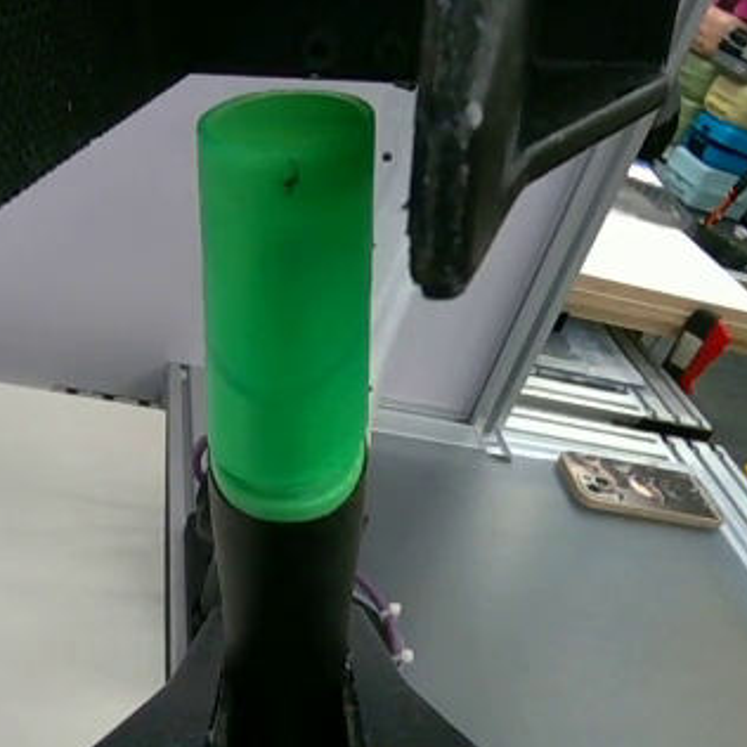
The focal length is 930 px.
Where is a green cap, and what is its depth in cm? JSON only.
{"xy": [287, 154], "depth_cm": 7.0}
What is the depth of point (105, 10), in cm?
9.5
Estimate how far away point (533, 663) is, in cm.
63.3
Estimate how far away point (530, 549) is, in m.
0.739
